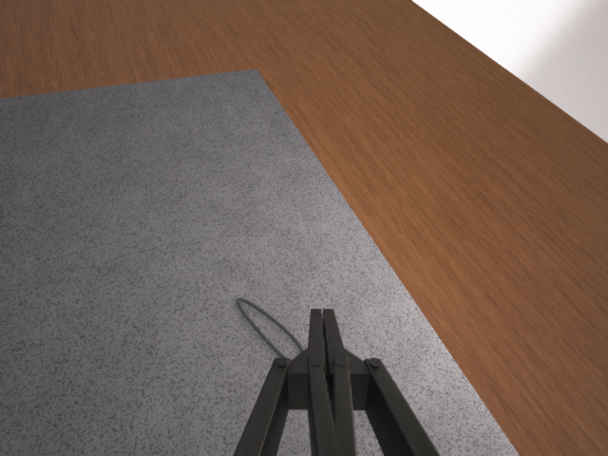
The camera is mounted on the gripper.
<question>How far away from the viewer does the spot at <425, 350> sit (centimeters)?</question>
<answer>40.5</answer>
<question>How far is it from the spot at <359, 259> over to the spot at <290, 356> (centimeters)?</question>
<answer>21.7</answer>
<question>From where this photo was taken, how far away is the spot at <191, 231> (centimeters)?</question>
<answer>44.3</answer>
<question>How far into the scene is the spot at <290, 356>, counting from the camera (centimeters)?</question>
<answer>36.9</answer>
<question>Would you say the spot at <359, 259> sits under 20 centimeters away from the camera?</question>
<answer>No</answer>
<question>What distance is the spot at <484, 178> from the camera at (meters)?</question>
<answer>2.095</answer>
